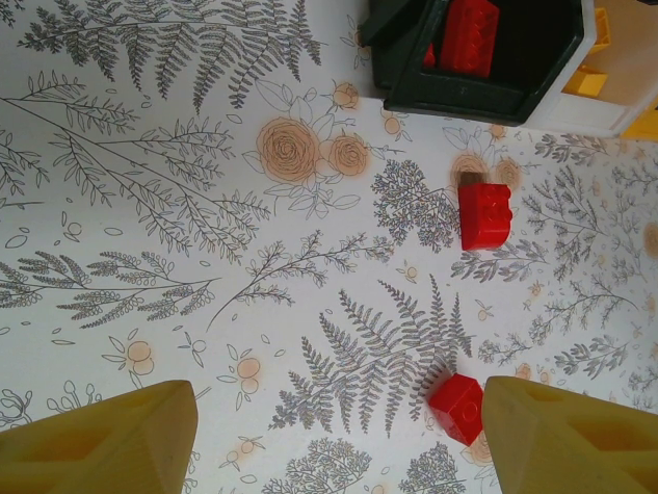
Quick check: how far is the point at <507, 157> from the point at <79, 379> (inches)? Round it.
13 in

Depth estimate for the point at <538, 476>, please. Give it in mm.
70 mm

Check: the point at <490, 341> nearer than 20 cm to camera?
Nope

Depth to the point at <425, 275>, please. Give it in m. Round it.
0.29 m

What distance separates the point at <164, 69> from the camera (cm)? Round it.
22 cm

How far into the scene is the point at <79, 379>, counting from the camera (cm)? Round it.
19 cm

